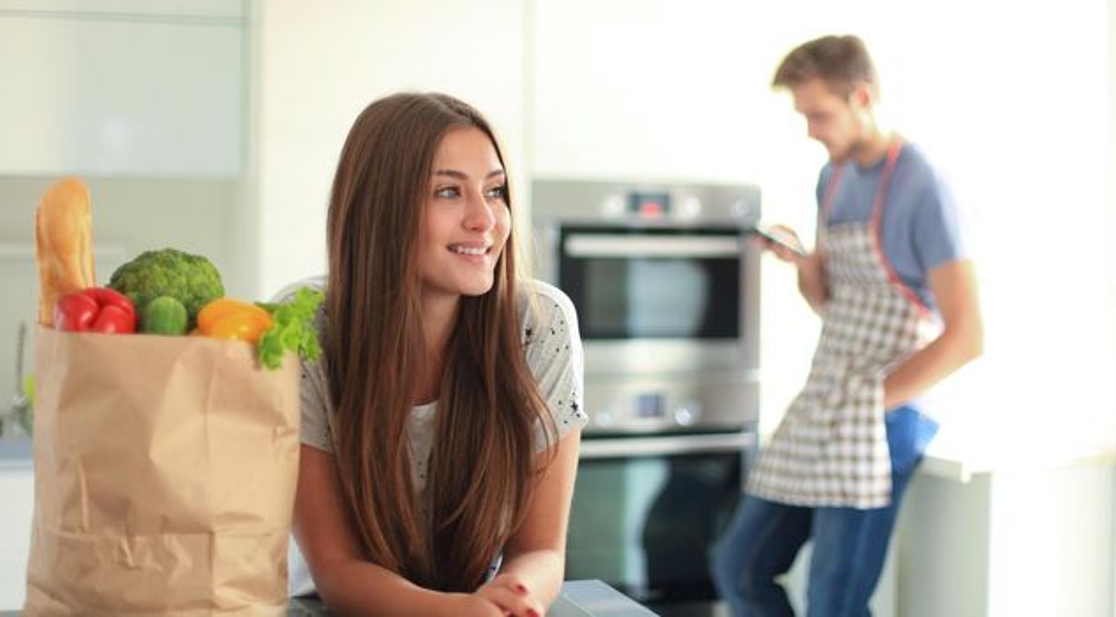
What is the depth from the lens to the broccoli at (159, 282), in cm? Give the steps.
Edge pixels: (108, 285), (224, 285)
Real span across the line of sight ≈ 7.9 cm
Apparent span = 224 - 108 = 116 px
Focal length ≈ 1510 px
Depth = focal length * real span / apparent span = 1510 * 7.9 / 116 = 102.8 cm
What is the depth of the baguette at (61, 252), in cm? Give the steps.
Edge pixels: (49, 187), (55, 326)
Real span across the line of sight ≈ 9.1 cm
Apparent span = sqrt((55 - 49)^2 + (326 - 187)^2) = 139 px
Depth = focal length * real span / apparent span = 1510 * 9.1 / 139 = 98.9 cm
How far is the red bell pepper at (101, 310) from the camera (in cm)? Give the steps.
Edge pixels: (56, 309), (136, 312)
Real span across the line of sight ≈ 5.1 cm
Apparent span = sqrt((136 - 56)^2 + (312 - 309)^2) = 80 px
Depth = focal length * real span / apparent span = 1510 * 5.1 / 80 = 96.3 cm
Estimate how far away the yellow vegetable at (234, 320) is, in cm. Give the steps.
Edge pixels: (197, 314), (270, 325)
Real span across the line of sight ≈ 4.9 cm
Apparent span = sqrt((270 - 197)^2 + (325 - 314)^2) = 74 px
Depth = focal length * real span / apparent span = 1510 * 4.9 / 74 = 100.0 cm
